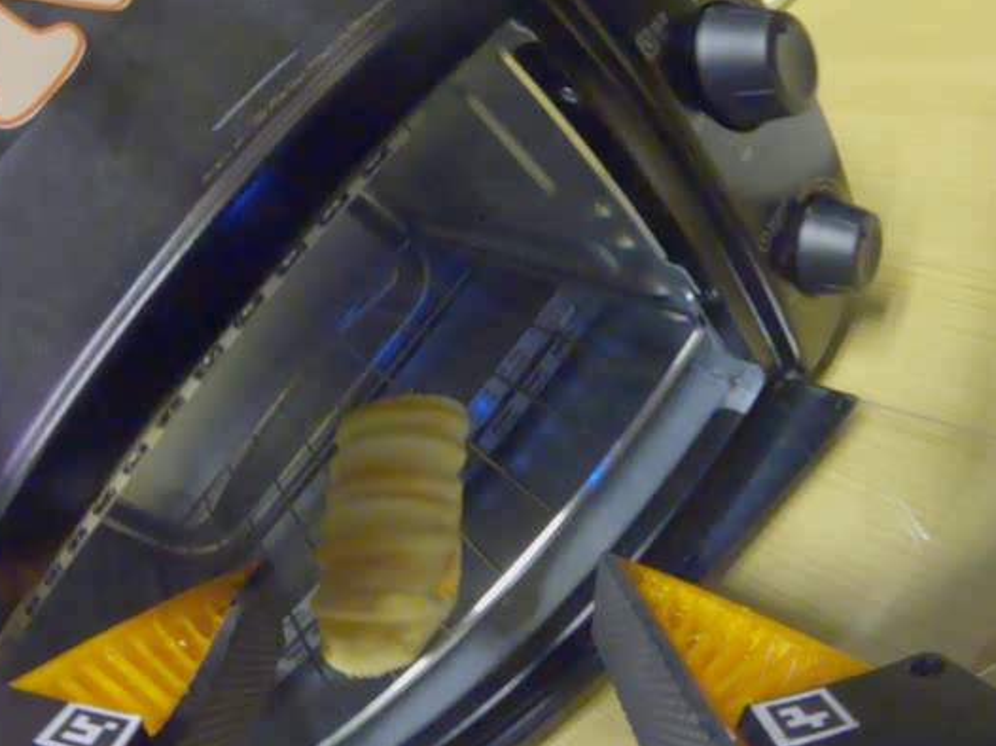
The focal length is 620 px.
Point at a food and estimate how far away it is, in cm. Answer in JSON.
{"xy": [389, 532], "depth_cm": 15.4}
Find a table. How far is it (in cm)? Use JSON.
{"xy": [976, 351], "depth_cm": 16.4}
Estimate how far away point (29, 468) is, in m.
0.092
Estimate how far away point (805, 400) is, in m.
0.178
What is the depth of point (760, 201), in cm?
14.6
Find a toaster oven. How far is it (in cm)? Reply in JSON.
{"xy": [578, 199], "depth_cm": 17.1}
